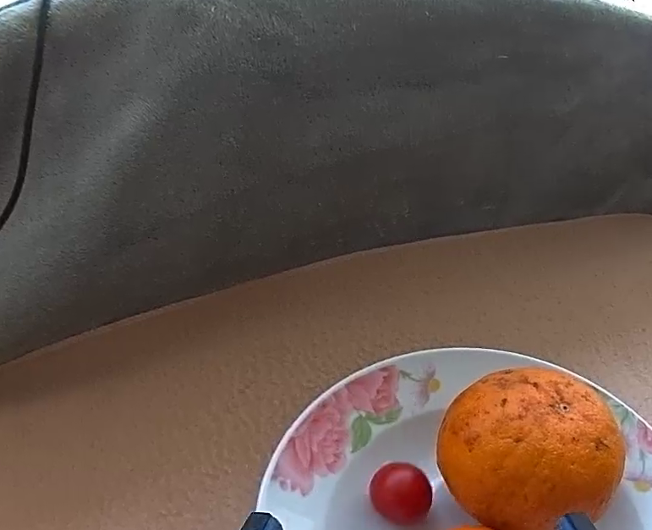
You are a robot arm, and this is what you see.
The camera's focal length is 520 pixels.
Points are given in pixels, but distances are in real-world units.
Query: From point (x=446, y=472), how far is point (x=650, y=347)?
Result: 19.1 centimeters
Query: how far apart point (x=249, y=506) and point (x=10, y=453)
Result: 13.2 centimeters
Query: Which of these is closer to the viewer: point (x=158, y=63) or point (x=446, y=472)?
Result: point (x=446, y=472)
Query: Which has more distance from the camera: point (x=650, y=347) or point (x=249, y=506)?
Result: point (x=650, y=347)
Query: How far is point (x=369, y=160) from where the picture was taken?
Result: 27.6 centimeters
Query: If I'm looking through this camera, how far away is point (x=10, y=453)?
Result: 21.7 centimeters
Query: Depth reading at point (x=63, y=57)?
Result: 19.8 centimeters
